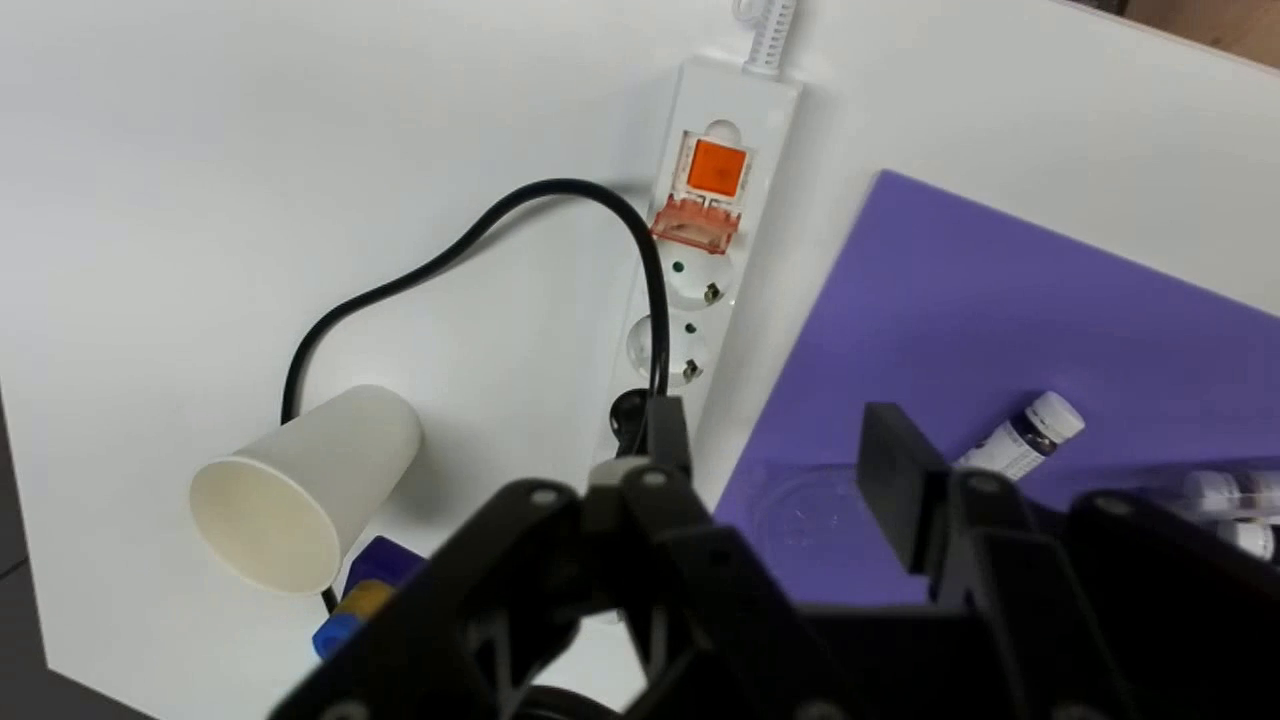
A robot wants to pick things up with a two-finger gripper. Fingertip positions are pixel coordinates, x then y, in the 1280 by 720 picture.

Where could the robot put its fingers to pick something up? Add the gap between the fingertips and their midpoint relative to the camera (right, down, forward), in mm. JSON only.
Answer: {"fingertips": [[534, 146], [540, 225]], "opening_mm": 38, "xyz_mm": [-51, -85, 355]}

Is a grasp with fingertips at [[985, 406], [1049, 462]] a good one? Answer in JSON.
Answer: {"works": true}

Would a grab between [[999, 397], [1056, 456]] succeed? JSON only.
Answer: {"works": true}

